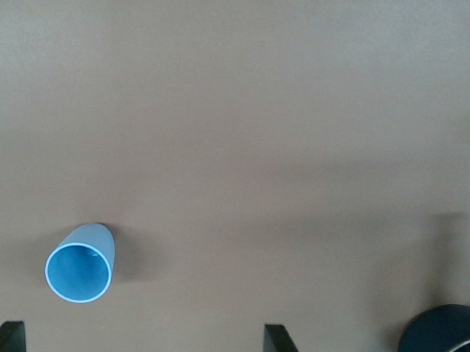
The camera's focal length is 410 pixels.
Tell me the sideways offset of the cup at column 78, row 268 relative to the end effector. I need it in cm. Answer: 11.4 centimeters to the left
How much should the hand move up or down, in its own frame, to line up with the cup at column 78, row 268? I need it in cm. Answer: 9.4 centimeters down
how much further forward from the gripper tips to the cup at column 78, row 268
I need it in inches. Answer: 14.5 inches
